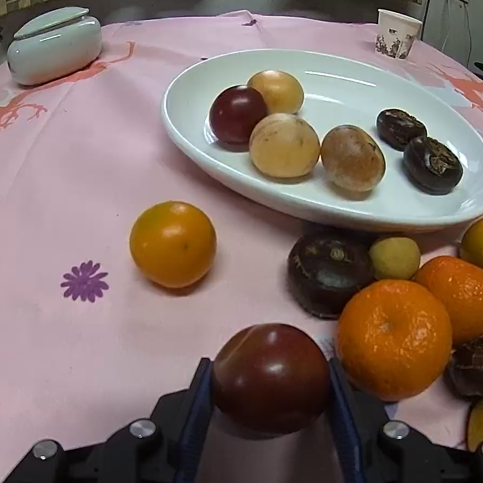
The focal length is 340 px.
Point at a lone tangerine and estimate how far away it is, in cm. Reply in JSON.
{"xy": [173, 244], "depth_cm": 13.3}
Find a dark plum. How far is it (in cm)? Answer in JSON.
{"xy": [271, 376], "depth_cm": 9.3}
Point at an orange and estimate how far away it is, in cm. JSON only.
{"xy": [394, 337], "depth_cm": 10.8}
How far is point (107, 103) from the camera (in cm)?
25.2
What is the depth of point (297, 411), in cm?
9.5
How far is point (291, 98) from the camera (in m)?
0.228
